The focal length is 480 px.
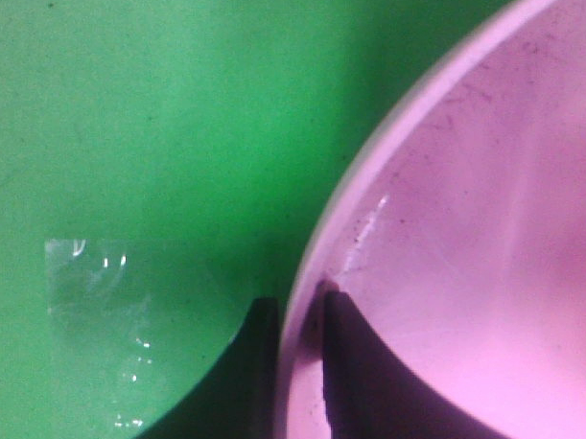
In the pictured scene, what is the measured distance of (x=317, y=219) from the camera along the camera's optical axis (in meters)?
0.120

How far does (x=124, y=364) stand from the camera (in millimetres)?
129

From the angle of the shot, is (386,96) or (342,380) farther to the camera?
(386,96)

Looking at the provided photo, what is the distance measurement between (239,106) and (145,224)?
37mm

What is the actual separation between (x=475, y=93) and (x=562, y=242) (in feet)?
0.159

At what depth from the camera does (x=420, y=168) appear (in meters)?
0.114

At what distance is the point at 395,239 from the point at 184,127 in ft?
0.188

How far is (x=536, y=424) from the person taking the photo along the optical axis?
0.141 m

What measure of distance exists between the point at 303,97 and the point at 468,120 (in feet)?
0.128

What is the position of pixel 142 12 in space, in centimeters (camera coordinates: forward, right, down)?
(10.1, -3.2, -4.4)

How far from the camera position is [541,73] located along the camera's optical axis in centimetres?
11.1

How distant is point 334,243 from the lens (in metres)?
0.115

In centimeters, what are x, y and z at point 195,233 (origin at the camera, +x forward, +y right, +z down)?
(11.8, -2.4, 0.3)

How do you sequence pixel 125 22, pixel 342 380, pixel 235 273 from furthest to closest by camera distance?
pixel 235 273 → pixel 125 22 → pixel 342 380

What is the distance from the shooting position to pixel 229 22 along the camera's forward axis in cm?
10.3

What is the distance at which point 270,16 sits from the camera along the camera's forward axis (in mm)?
104

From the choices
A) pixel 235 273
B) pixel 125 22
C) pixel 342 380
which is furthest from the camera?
pixel 235 273

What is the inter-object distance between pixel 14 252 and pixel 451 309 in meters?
0.110

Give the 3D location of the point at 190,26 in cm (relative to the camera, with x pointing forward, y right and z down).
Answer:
(10.3, -2.2, -4.2)

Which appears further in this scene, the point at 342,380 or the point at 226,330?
the point at 226,330

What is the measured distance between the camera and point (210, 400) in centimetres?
7.3
